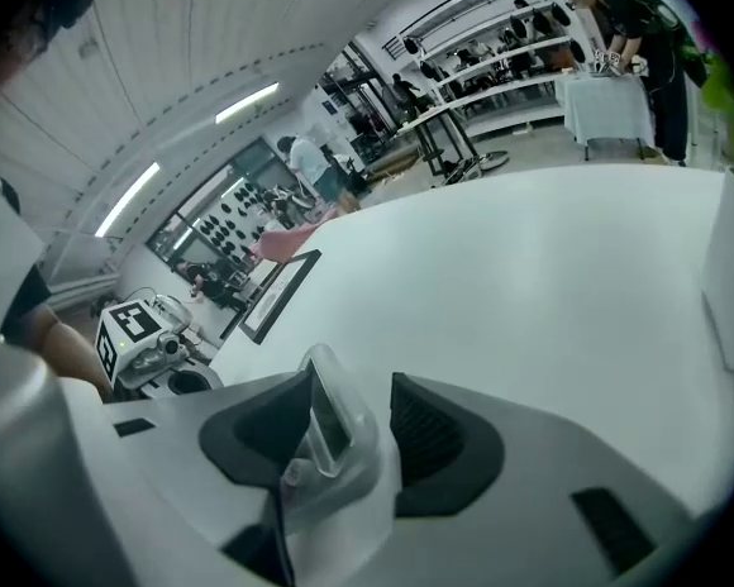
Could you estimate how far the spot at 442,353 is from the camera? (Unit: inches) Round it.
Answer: 5
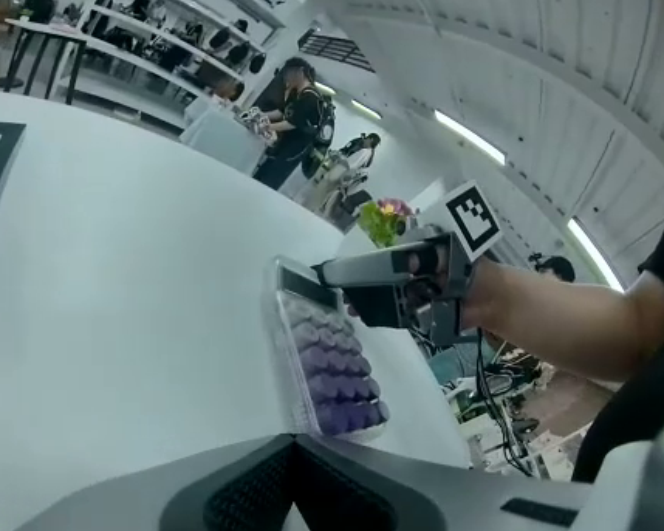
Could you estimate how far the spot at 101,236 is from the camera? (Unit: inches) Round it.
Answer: 4
